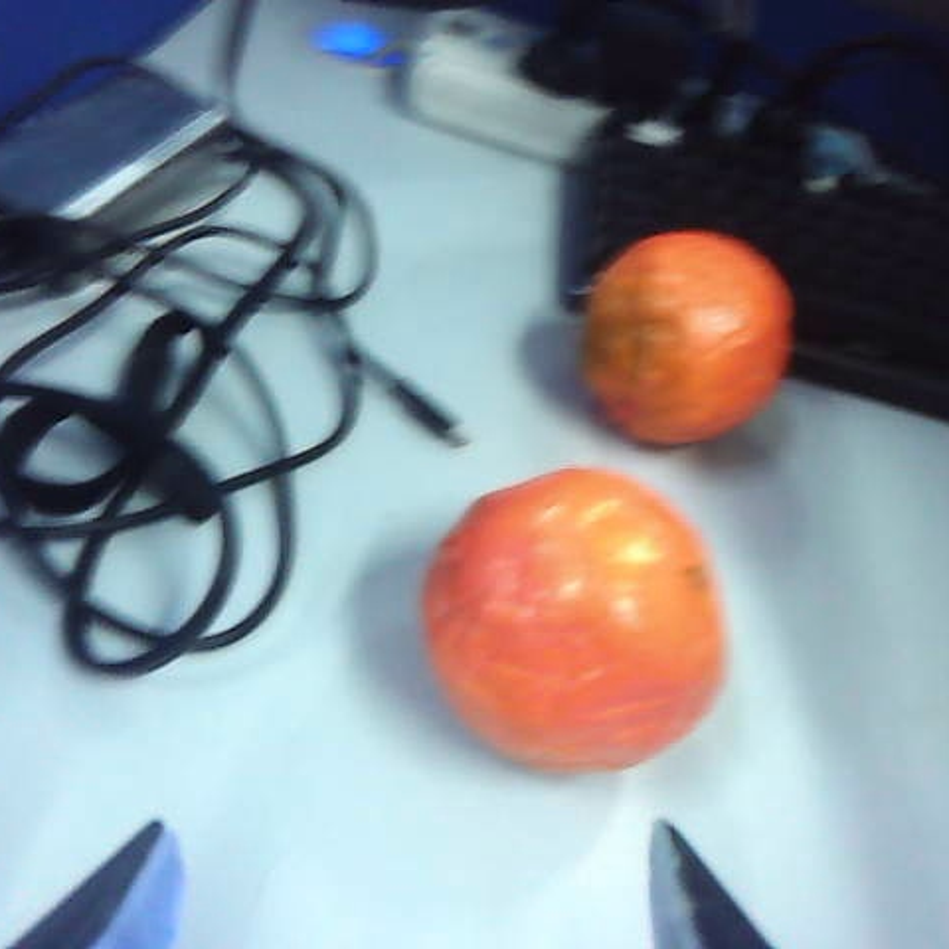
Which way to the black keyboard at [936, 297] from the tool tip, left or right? right
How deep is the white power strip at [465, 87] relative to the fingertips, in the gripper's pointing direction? roughly 43.7 cm
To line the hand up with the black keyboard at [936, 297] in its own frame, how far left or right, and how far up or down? 20.5 cm right, then 4.8 cm down
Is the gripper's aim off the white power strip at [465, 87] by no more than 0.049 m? yes
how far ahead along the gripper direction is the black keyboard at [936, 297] roughly 33.4 cm
